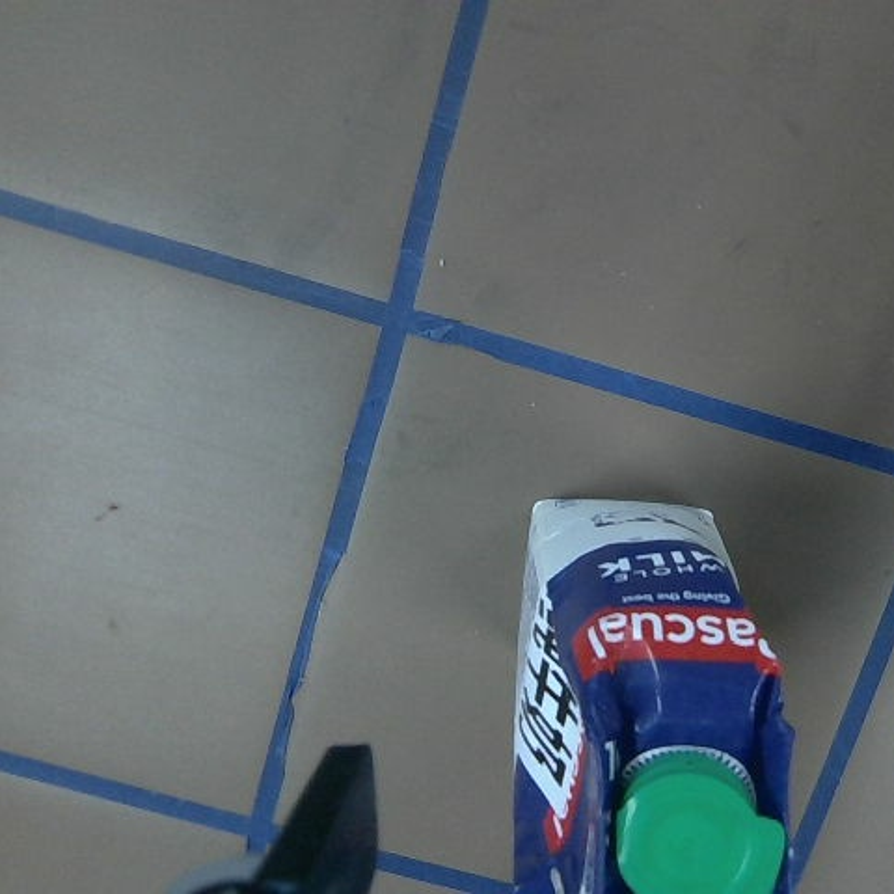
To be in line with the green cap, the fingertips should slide 1.4 centimeters to the right.
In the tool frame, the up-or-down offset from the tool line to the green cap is 2.4 centimeters down.
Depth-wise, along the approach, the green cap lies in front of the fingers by 1.5 centimeters.
